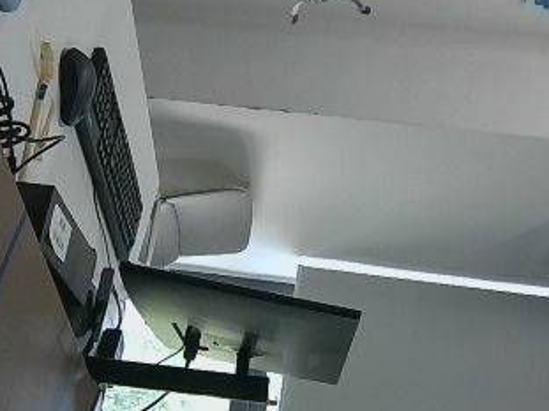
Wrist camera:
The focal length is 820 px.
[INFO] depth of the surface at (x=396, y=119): 2.4 m
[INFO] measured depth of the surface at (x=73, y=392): 1.0 m
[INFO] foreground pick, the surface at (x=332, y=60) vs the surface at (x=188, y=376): the surface at (x=188, y=376)
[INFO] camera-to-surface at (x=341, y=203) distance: 2.8 m
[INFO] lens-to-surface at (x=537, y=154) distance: 2.4 m
